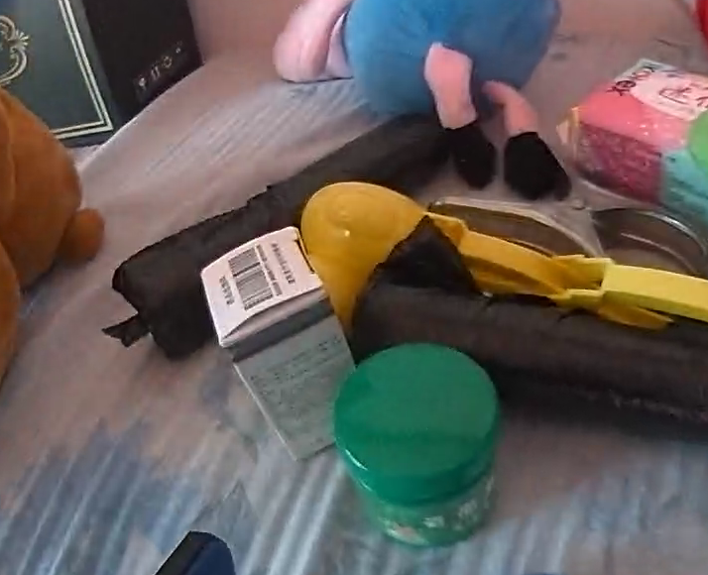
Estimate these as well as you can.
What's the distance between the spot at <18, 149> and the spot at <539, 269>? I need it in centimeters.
22cm
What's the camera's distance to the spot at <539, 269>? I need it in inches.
7in
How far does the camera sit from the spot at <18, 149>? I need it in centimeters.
23cm
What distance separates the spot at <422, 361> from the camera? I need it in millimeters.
154mm
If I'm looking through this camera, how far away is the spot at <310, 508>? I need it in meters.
0.17m
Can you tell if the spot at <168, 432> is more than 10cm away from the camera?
yes
